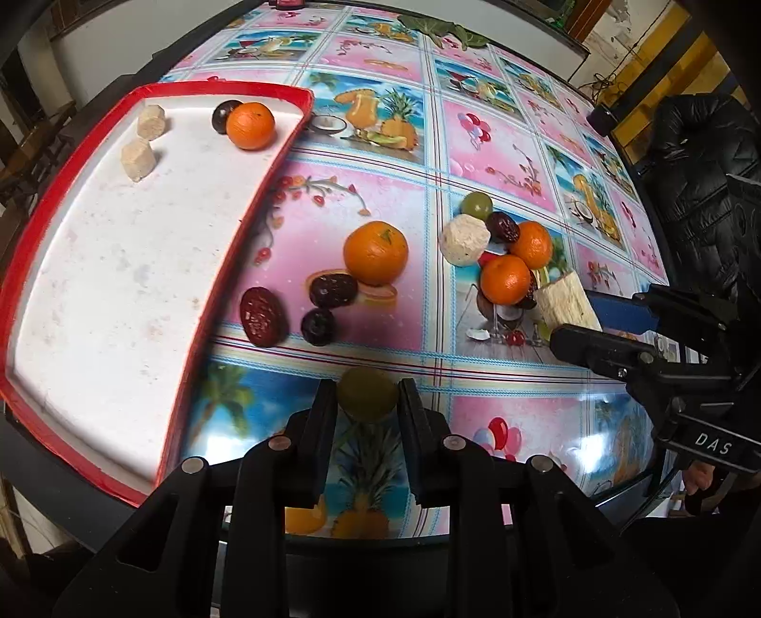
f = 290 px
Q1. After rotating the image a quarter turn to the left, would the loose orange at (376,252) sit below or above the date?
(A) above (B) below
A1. B

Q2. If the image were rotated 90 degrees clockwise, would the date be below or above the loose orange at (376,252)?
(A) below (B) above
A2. A

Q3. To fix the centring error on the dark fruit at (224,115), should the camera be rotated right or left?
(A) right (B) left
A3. B

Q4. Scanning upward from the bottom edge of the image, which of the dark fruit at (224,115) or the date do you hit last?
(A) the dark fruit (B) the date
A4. A

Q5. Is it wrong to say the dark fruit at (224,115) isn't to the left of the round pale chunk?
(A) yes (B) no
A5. A

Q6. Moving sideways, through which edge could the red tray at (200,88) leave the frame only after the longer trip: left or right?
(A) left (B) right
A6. B

